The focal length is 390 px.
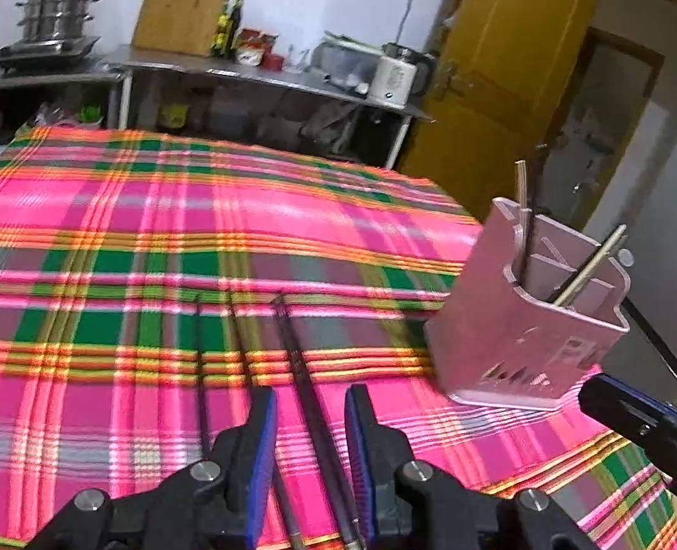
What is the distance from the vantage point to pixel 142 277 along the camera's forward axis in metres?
0.282

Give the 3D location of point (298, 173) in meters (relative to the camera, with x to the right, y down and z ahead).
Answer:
(-0.057, -0.148, 0.552)

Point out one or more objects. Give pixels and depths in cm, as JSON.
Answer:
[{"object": "yellow door", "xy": [510, 22], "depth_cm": 130.1}, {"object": "steamer pot", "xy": [57, 13], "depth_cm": 75.7}, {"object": "pink divided utensil holder", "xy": [528, 330], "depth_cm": 25.2}, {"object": "plaid tablecloth", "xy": [95, 274], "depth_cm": 26.7}]

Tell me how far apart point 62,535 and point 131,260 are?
0.928ft

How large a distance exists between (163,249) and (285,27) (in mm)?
1458

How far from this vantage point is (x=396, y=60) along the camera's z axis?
121.6cm

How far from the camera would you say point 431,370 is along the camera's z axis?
312 millimetres

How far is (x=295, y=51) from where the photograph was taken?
144.6 cm

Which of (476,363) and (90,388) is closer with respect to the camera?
(90,388)

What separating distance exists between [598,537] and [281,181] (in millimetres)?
539

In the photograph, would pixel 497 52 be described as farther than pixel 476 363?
Yes

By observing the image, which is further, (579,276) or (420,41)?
(420,41)

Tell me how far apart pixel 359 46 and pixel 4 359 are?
4.927ft

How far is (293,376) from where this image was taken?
26.0cm

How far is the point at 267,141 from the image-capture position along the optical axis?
1511 millimetres

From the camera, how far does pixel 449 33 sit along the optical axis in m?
1.297

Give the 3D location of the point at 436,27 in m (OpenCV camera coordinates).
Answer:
(0.500, -1.214, 1.576)

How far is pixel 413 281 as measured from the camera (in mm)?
409
